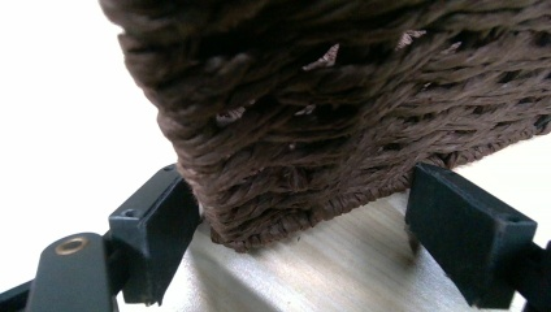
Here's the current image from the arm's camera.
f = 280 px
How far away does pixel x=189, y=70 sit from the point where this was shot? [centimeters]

3.3

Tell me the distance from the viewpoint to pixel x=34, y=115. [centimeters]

12.6

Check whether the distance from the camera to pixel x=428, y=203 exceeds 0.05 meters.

Yes

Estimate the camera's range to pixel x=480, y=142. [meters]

0.092

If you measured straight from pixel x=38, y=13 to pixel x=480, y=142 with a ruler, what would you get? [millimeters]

230

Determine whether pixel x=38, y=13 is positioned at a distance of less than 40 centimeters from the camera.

Yes

